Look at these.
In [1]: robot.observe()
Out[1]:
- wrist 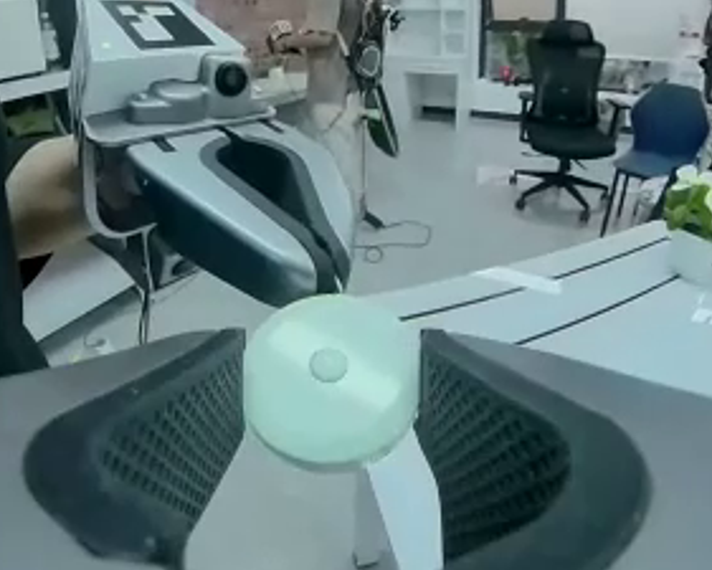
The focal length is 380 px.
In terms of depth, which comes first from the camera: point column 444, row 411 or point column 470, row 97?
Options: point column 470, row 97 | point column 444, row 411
point column 444, row 411
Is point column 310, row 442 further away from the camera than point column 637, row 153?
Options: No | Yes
No
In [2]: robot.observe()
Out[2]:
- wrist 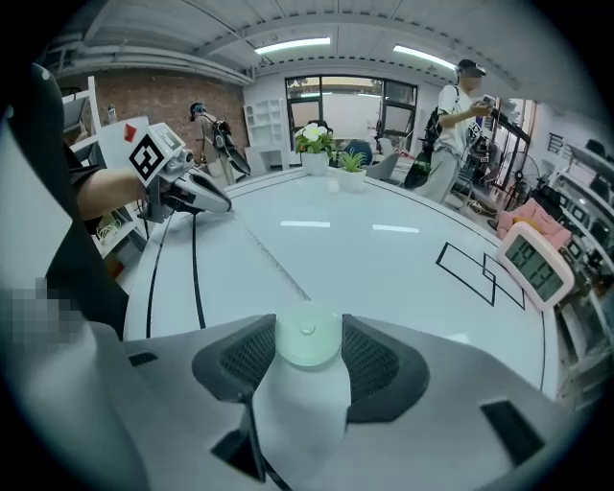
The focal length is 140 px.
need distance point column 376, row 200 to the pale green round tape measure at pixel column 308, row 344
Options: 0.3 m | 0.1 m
0.3 m
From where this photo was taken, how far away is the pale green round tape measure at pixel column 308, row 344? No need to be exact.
0.1 m.
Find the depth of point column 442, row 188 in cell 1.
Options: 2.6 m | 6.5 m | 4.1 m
2.6 m
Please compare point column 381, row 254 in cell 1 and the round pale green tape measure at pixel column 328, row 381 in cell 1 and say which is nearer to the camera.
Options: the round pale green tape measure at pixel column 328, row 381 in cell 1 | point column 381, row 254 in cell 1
the round pale green tape measure at pixel column 328, row 381 in cell 1
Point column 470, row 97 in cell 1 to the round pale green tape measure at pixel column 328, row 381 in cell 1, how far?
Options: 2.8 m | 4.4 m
4.4 m
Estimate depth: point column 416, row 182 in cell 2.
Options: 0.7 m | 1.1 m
1.1 m
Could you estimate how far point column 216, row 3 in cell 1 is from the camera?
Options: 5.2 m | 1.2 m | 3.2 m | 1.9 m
1.9 m
